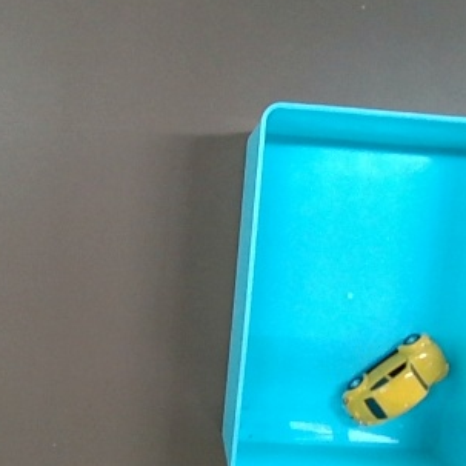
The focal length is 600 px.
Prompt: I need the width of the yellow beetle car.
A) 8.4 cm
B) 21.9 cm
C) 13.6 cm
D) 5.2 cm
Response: D

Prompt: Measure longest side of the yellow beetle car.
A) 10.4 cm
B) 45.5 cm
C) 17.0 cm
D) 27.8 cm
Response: A

